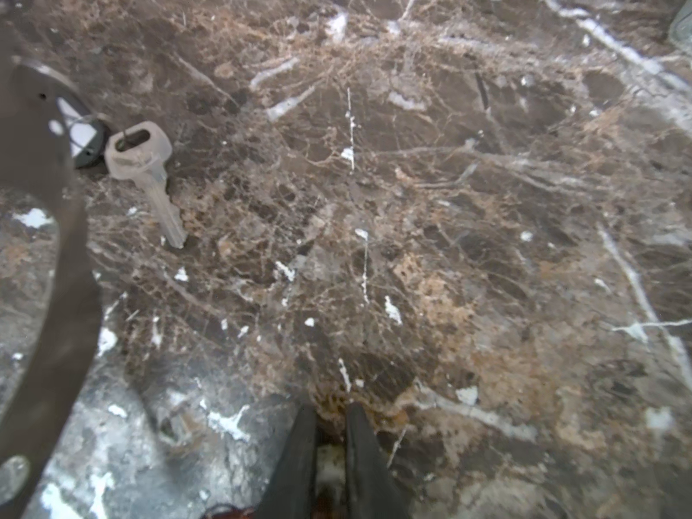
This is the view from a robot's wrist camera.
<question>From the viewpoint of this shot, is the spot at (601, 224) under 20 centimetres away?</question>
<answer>Yes.</answer>
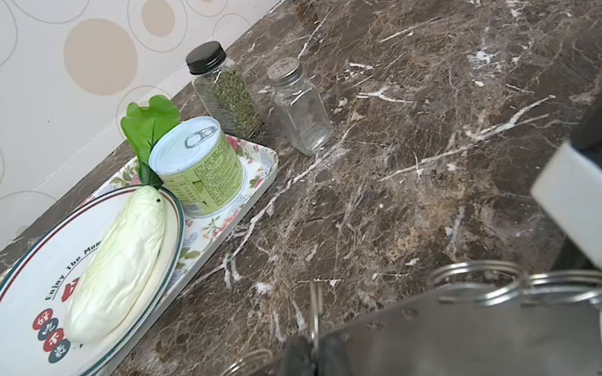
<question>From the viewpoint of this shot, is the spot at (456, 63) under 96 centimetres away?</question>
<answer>Yes.</answer>
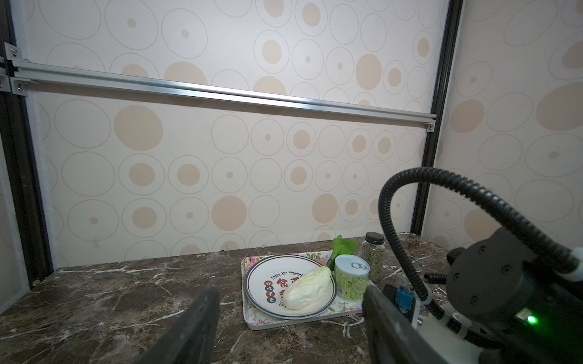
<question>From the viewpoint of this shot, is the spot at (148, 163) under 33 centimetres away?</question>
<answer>No.</answer>
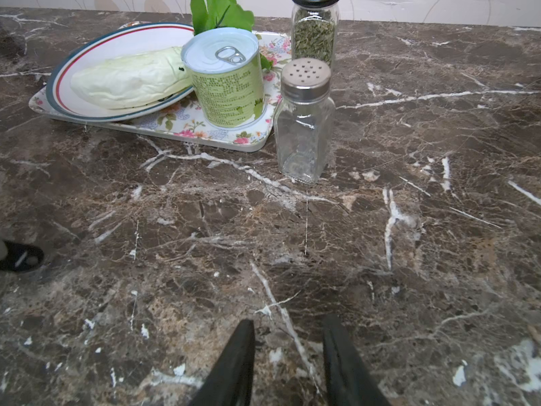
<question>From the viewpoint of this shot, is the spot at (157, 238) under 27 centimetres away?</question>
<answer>Yes.</answer>
